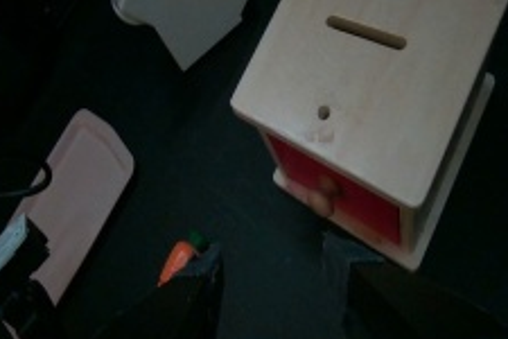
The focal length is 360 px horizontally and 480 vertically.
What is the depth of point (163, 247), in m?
0.406
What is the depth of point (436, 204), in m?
0.298
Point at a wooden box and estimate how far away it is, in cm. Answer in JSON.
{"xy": [366, 87], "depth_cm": 22.6}
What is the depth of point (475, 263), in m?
0.281
